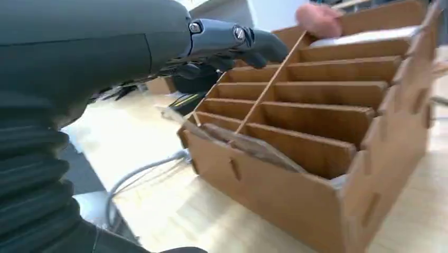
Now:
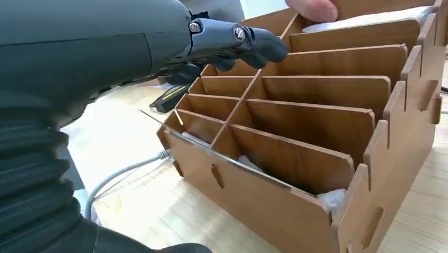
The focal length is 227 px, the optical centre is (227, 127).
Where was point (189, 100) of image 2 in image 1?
[206, 104]
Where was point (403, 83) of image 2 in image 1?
[396, 87]
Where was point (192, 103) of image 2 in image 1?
[208, 107]
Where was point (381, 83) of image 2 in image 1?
[379, 86]
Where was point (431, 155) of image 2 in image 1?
[429, 156]
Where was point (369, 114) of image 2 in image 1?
[368, 111]
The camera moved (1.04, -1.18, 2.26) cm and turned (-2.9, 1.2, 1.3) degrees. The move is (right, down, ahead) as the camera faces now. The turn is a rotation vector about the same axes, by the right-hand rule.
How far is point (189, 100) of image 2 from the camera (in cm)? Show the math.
Match in image 1: (206, 104)
Lens distortion: small
Corrected for the turn = (206, 104) rotated by (2.9, -1.2, -1.3) degrees = (200, 93)
Shift in x = 200 - 189 = 11 px
Pixels from centre = 200 - 227 = -27 px
Depth = (focal length * move right - pixels from centre * move ahead) / shift = (227 * 1.04 - (-27) * 2.26) / 11 = (236.08 - (-61.02)) / 11 = 297.1 / 11 = 27.0 cm
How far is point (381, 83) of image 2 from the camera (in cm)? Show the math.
Match in image 1: (379, 86)
Lens distortion: small
Corrected for the turn = (379, 86) rotated by (2.9, -1.2, -1.3) degrees = (373, 71)
Shift in y = 71 - 83 = -12 px
Pixels from centre = 71 - 127 = -56 px
Depth = (focal length * move down - pixels from centre * move ahead) / shift = (227 * (-1.18) - (-56) * 2.26) / (-12) = (-267.86 - (-126.56)) / (-12) = -141.3 / (-12) = 11.8 cm
